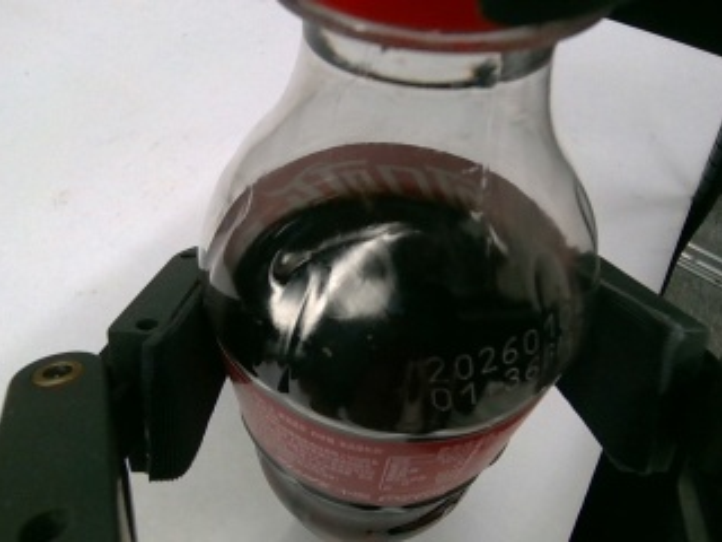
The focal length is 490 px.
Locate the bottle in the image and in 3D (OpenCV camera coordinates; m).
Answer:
[400,339], at (0.005, 0.009, 0.066)

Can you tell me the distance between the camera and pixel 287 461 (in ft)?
0.286

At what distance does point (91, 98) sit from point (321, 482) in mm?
304

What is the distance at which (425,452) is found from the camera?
2.87 inches

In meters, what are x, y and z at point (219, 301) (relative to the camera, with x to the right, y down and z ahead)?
(-0.023, 0.005, 0.078)

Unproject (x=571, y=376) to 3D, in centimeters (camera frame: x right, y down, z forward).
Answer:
(4.1, 2.0, 9.6)

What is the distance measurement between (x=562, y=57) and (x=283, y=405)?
0.384 metres

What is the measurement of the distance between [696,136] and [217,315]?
1.187 feet

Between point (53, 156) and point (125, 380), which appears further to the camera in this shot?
point (53, 156)

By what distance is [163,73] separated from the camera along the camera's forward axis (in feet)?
1.046

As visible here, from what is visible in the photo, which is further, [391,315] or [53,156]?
[53,156]

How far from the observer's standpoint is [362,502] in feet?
0.292

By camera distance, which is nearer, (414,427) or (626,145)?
(414,427)

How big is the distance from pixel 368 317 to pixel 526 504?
159 millimetres

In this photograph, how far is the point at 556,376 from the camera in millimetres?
78

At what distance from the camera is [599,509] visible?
18.7cm

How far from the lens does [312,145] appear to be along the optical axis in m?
0.066

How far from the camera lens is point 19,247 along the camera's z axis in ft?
0.764
